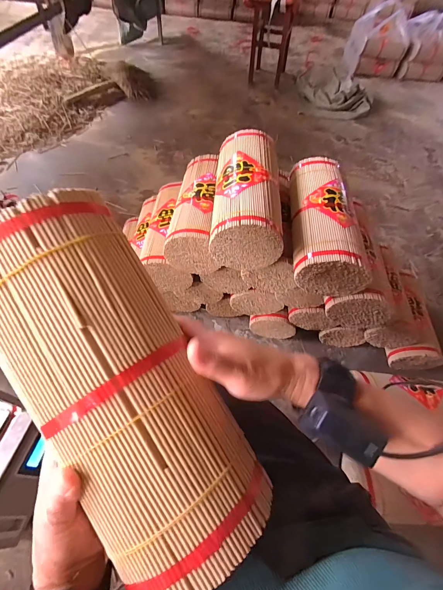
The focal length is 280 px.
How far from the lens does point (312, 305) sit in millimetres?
777

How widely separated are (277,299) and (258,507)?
0.579m

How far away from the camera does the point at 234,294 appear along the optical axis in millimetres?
788

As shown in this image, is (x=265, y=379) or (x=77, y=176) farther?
(x=77, y=176)

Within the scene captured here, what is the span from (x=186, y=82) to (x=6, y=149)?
131.5cm

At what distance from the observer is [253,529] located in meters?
0.219

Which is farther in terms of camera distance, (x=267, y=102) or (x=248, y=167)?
(x=267, y=102)

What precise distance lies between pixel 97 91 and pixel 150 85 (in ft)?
1.149

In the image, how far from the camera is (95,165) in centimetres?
147.5

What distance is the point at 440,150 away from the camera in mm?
1834

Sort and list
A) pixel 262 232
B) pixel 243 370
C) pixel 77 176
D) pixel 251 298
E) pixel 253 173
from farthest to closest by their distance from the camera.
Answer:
pixel 77 176 → pixel 251 298 → pixel 253 173 → pixel 262 232 → pixel 243 370

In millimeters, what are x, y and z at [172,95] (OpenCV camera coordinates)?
(-335, -1368, 1942)

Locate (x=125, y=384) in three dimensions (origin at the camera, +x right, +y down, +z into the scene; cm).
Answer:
(-7.1, 6.6, 21.0)

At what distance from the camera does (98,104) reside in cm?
177.9

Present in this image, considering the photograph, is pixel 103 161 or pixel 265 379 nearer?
pixel 265 379

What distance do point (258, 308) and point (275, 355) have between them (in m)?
0.586

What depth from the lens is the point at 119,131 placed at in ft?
5.432

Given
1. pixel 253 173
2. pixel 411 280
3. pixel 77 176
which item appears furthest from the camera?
pixel 77 176

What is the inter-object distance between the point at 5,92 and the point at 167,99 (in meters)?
0.953

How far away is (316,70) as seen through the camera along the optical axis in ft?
6.730

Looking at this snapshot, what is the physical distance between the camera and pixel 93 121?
1.672 m

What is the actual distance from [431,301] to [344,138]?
114.8cm

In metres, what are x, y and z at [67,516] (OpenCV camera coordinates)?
(-0.116, 0.167, 0.213)
